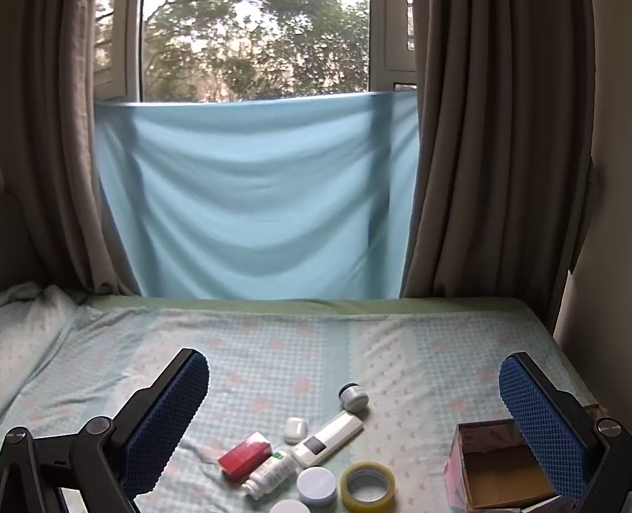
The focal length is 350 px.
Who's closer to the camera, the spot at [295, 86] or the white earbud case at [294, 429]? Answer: the white earbud case at [294, 429]
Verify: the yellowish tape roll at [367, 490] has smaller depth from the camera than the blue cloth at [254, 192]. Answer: yes
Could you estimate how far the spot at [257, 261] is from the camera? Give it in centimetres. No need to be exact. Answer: about 126 centimetres
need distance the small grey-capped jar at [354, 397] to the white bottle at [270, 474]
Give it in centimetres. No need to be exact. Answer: about 25 centimetres
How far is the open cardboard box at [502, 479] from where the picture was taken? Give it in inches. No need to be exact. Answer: about 18 inches
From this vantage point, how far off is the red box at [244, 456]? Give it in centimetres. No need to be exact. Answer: about 58 centimetres
